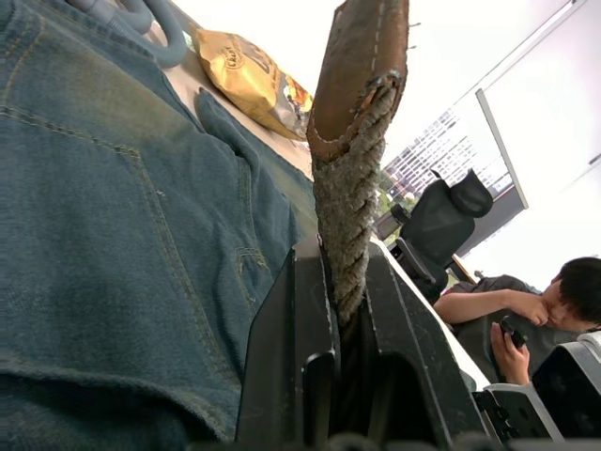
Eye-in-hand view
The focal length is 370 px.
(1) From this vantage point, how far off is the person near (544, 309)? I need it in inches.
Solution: 37.3 inches
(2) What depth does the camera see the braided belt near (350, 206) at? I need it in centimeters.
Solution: 6.3 centimeters
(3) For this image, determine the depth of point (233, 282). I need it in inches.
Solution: 9.4 inches
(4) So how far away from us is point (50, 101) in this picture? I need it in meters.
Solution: 0.209 meters
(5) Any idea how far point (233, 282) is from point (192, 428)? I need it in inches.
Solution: 4.0 inches
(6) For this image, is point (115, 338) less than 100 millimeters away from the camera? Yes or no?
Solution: no
